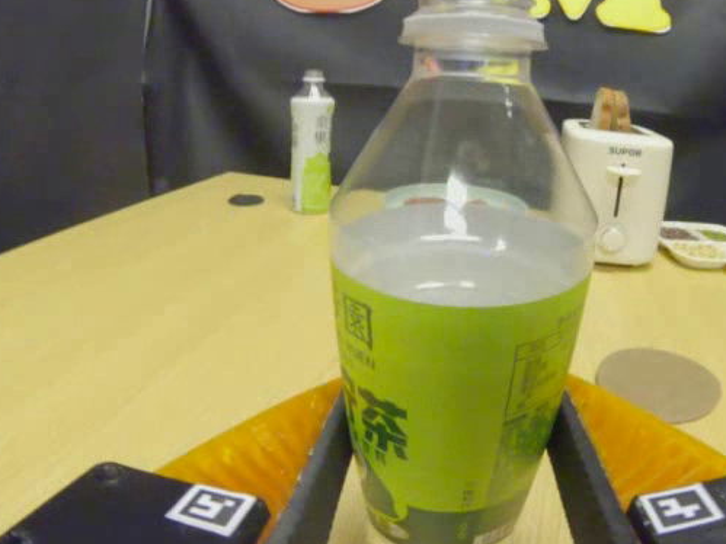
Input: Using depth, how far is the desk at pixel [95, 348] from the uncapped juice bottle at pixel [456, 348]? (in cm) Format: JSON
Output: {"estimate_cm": 30.4}
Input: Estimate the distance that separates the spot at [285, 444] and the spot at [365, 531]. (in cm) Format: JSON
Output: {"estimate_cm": 10.6}
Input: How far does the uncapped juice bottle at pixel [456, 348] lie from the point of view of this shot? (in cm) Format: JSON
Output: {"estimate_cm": 9.3}
